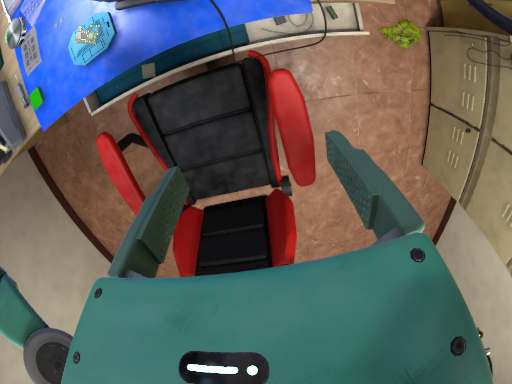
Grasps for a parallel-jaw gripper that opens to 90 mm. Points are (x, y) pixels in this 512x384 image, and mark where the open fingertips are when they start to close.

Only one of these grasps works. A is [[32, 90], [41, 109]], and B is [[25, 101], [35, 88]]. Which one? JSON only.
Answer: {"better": "A", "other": "finger_hits_object"}

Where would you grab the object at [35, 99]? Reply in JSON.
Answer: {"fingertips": [[34, 85], [44, 109]]}

